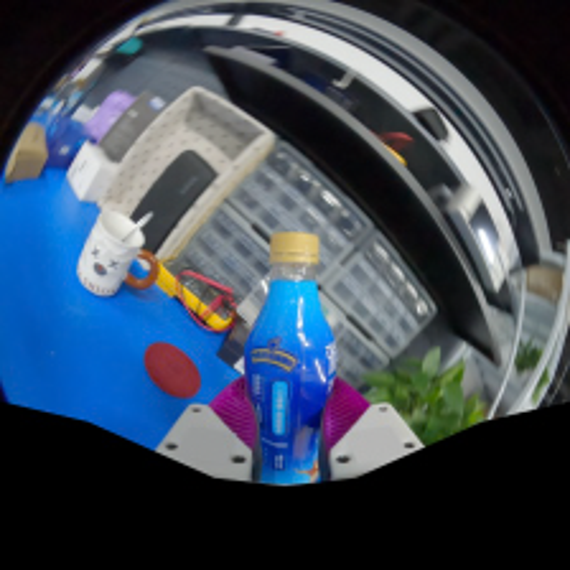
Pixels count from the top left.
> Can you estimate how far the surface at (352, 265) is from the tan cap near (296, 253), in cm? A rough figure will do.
About 39 cm, straight-line.
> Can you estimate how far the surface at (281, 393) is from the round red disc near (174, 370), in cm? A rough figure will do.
About 22 cm, straight-line.
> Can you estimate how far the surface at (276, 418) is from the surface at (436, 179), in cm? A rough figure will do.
About 66 cm, straight-line.
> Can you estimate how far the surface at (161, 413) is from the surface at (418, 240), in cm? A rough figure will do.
About 57 cm, straight-line.
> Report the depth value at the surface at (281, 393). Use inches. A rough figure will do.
Depth: 4 in.
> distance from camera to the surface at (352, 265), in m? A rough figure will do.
Roughly 0.47 m from the viewpoint.
